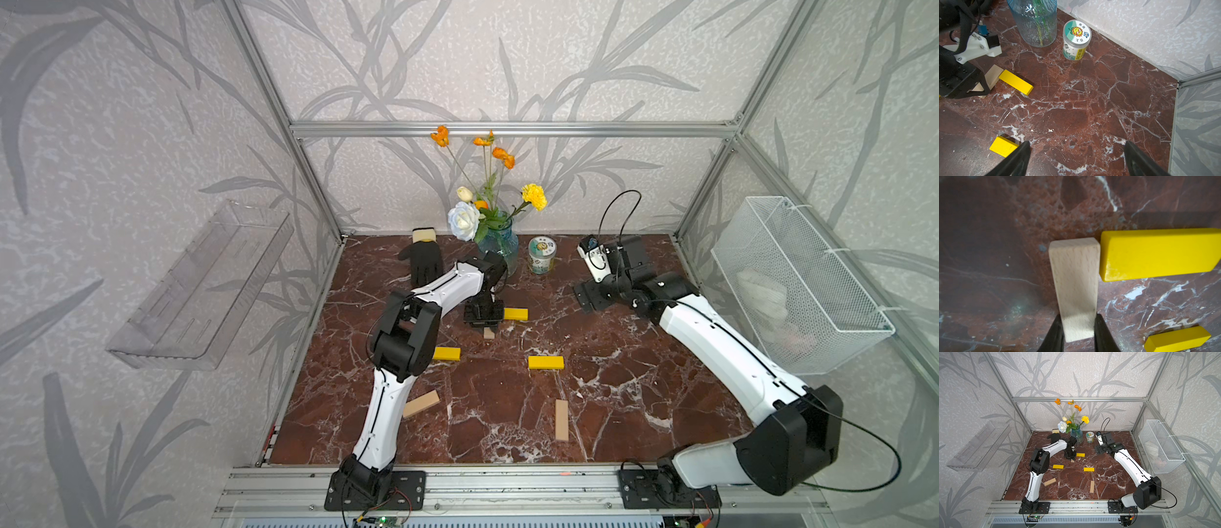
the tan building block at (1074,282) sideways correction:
left by 0.3 centimetres
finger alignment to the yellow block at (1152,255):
right by 4.6 centimetres; up by 6.4 centimetres
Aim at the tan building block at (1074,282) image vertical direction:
up
